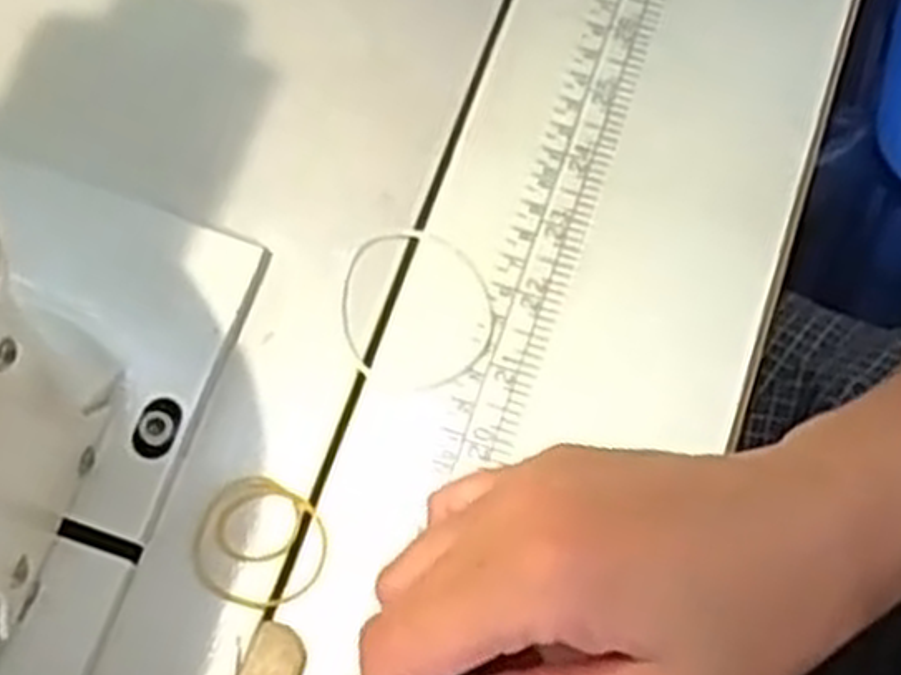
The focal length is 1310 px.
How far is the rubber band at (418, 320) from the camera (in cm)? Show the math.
Edges: (413, 228), (413, 394)
Physical size ≈ 5.1 cm
Apparent size = 394 − 228 = 166 px
Depth = focal length × physical size / apparent size = 1310 × 5.1 / 166 = 40.2 cm
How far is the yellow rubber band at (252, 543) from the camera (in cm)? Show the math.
Edges: (261, 474), (261, 610)
Physical size ≈ 3.9 cm
Apparent size = 610 − 474 = 136 px
Depth = focal length × physical size / apparent size = 1310 × 3.9 / 136 = 37.6 cm
